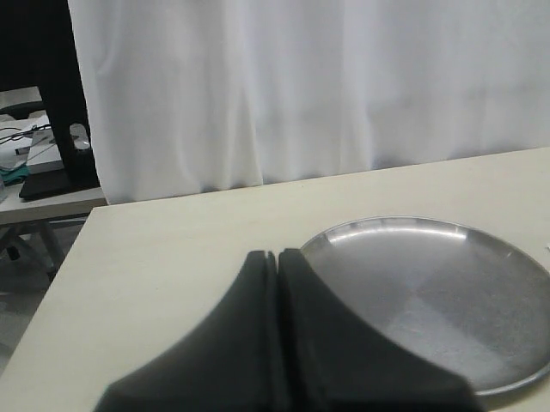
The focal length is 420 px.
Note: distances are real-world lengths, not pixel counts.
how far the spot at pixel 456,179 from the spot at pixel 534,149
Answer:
Looks like 18.8 cm.
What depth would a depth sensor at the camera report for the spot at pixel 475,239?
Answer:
That's 49.3 cm.
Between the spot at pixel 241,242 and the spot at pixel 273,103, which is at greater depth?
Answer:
The spot at pixel 273,103 is the farther one.
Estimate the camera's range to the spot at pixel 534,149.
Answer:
Roughly 73.8 cm from the viewpoint.
